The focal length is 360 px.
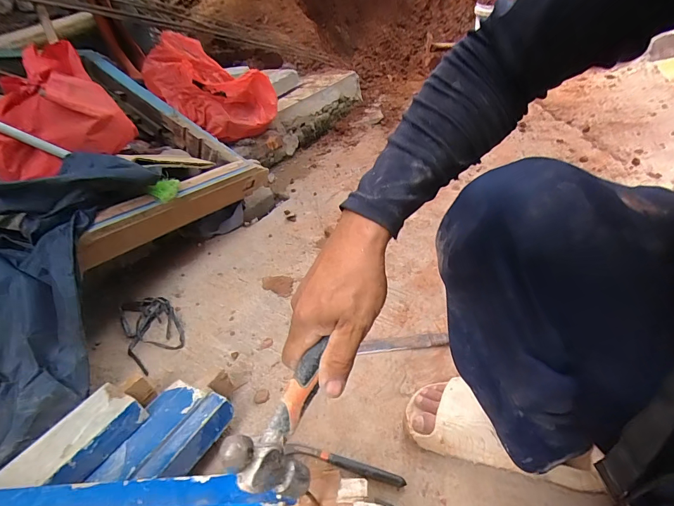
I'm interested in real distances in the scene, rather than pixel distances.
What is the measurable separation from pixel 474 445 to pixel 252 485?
0.396 meters

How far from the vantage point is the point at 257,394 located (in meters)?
0.678

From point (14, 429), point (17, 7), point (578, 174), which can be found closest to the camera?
point (578, 174)

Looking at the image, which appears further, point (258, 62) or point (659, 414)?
point (258, 62)

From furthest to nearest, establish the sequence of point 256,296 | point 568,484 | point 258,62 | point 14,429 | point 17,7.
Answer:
point 258,62 → point 17,7 → point 256,296 → point 14,429 → point 568,484

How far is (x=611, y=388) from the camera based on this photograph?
12.27 inches

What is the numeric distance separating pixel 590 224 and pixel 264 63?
246.7 centimetres

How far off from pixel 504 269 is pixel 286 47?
242.1 cm

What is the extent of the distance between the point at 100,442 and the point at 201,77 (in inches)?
44.69

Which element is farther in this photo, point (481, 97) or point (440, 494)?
point (440, 494)

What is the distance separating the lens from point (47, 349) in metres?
0.649

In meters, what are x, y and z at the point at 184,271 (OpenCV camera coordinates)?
(-0.424, 0.050, 1.005)

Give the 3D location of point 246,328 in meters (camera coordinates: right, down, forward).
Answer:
(-0.207, 0.171, 0.820)

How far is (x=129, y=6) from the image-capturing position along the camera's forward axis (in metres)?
1.226

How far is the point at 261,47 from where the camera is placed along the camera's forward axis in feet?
7.216

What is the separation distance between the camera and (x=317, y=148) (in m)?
1.689

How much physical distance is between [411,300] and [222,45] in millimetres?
2000

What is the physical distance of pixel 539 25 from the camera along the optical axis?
0.269 meters

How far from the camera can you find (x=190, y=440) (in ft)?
1.810

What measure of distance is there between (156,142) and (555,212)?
1.295 m

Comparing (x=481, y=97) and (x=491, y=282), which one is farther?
(x=481, y=97)

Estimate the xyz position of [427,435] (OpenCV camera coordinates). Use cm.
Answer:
(14.1, 28.5, 56.4)

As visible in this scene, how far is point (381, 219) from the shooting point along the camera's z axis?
0.300 m
